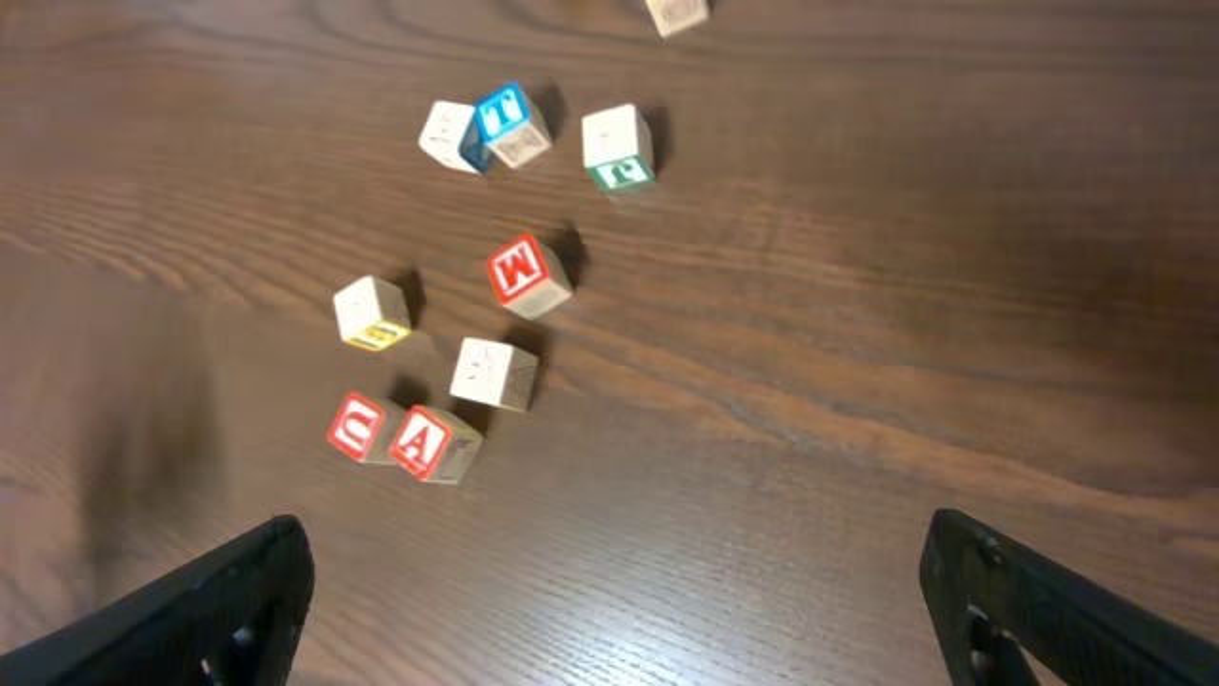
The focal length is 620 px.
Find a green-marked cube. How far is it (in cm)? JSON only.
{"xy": [616, 132], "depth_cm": 31.6}
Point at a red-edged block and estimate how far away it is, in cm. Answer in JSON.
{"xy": [433, 448], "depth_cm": 31.4}
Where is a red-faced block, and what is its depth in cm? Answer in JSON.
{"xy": [366, 420], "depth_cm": 33.5}
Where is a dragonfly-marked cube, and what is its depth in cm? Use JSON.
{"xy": [509, 121], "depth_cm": 34.5}
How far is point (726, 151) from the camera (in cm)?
32.3
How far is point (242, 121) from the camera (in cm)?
49.2
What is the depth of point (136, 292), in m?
0.492
